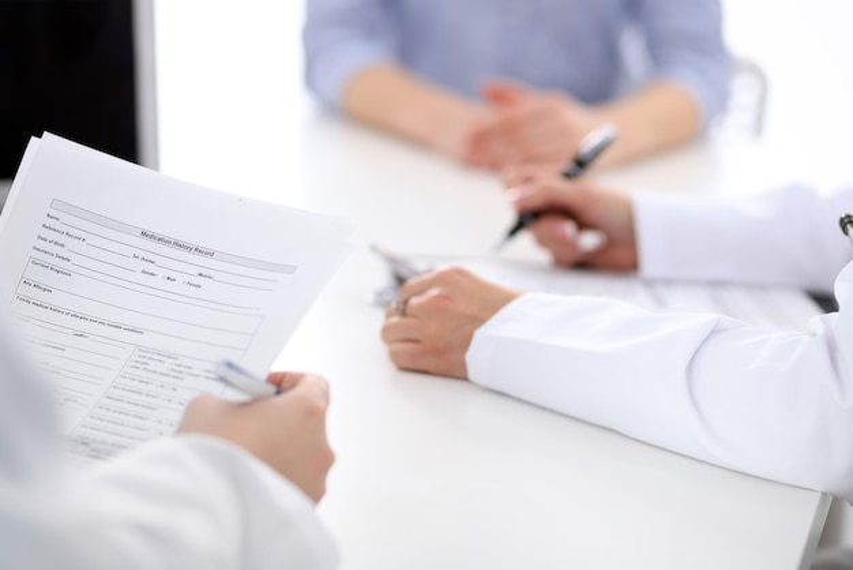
the white paper form at x=654, y=291 longest visible dimension:
10.2 inches.
the black pen at x=570, y=171 breadth:
0.4 inches.
the white paper form at x=654, y=291 observed depth:
44.5 inches.
